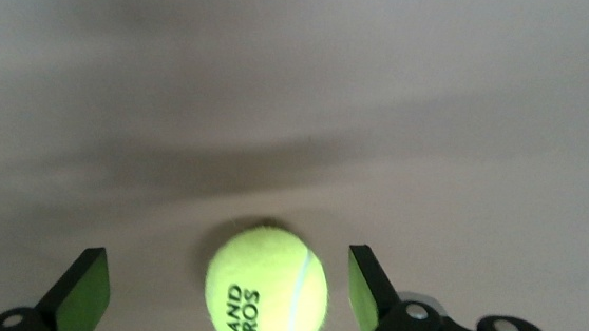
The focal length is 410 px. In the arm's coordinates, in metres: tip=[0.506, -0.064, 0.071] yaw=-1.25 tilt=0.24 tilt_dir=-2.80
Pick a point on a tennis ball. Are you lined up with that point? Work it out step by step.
Tennis ball: at (266, 293)
Spot straight below the gripper: (234, 161)
Gap right in the picture ≈ 0.016 m
Gap up in the picture ≈ -0.047 m
Picture right, in the arm's axes = (cos(yaw), sin(yaw)) = (cos(-1.25), sin(-1.25)) = (0.315, -0.949)
Picture up, in the arm's axes = (-sin(yaw), cos(yaw)) = (0.949, 0.315)
Move = gap right * picture right + gap up * picture up = 0.016 * (0.315, -0.949) + (-0.047) * (0.949, 0.315) = (-0.040, -0.030) m
Target = tip + move = (0.506, -0.064) + (-0.040, -0.030) = (0.466, -0.094) m
Distance to move = sqrt((-0.040)^2 + (-0.030)^2) = 0.050 m
Lined up (within 0.02 m)? 0.050 >= 0.02, so no
